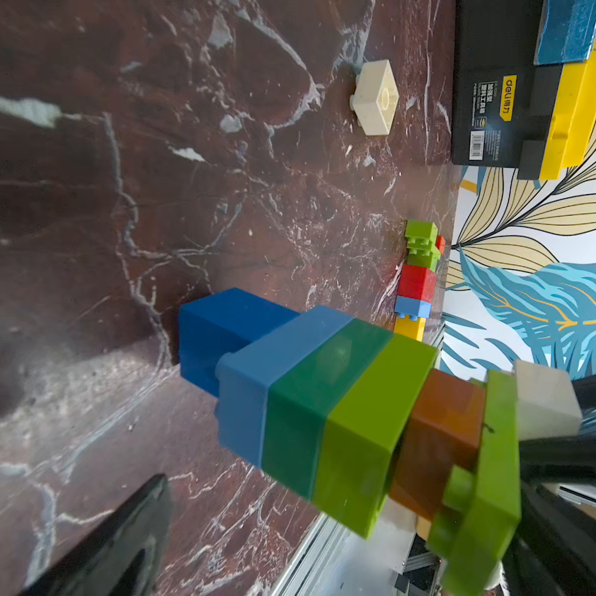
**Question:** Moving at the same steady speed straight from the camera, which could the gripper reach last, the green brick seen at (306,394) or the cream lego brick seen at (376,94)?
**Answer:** the cream lego brick

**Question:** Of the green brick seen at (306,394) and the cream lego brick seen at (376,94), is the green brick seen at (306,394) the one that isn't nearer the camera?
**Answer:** no

